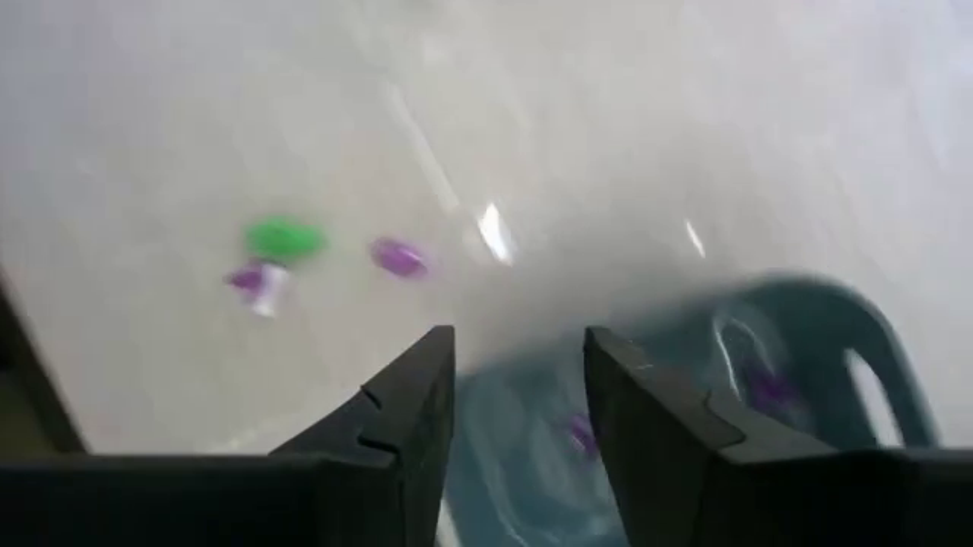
<question>Give the pixel coordinates of the grey-blue bin. Not visible? Then just say 'NOT_FOUND'.</question>
<answer>(745, 365)</answer>
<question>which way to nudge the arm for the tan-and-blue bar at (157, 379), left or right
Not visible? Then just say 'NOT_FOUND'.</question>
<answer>NOT_FOUND</answer>
